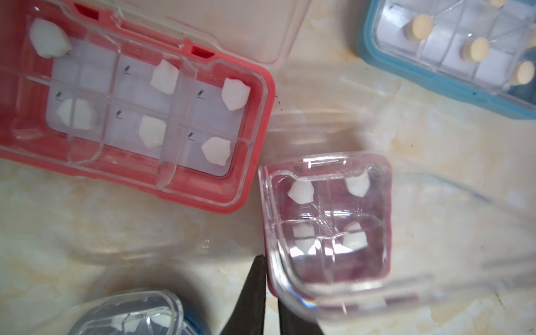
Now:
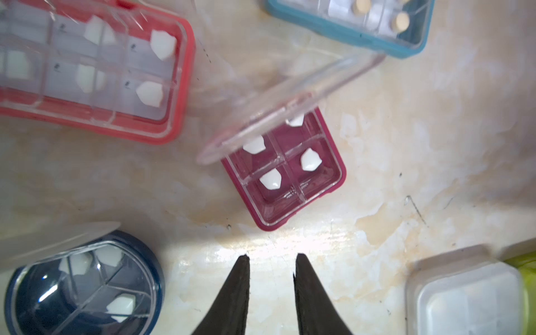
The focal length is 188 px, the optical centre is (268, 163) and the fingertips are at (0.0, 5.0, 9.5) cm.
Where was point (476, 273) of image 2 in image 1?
out of view
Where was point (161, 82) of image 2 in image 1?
[230, 139]
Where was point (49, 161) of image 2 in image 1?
[105, 210]
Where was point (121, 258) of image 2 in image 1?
[171, 321]
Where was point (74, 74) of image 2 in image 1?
[137, 124]
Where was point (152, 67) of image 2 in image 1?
[220, 118]
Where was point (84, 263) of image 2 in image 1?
[135, 322]
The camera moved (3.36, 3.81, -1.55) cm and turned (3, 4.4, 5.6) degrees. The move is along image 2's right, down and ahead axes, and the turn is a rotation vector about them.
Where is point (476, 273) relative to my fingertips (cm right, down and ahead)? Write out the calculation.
In image 1: out of view, so can't triangulate
Estimated depth ≈ 15.5 cm
Right of the camera ≈ 17.3 cm
Down from the camera ≈ 8.6 cm
From the fingertips = (right, down, depth) - fingertips = (17.3, 8.6, 15.5) - (0.0, 5.0, 9.5) = (17.3, 3.6, 6.0) cm
Would the fingertips close on that exact spot? no
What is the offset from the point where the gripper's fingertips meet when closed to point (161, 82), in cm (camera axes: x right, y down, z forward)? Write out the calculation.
In image 1: (230, 139)
Lens distortion: small
Without the rotation = (230, 139) rotated by (-3, -4.4, -5.6) degrees = (213, 153)
Shift in y = 153 - 82 = 71 px
Pixels from centre = 153 - 163 = -10 px
Depth = (focal length * move down - pixels from centre * move ahead) / shift = (188 * 3.81 - (-10) * (-1.55)) / 71 = (716.28 - 15.5) / 71 = 700.78 / 71 = 9.9 cm
Right of the camera ≈ -5.6 cm
Down from the camera ≈ -4.0 cm
From the fingertips = (right, down, depth) - fingertips = (-5.6, -4.0, 9.9) - (0.0, 5.0, 9.5) = (-5.6, -9.0, 0.4) cm
Would the fingertips close on that exact spot? no
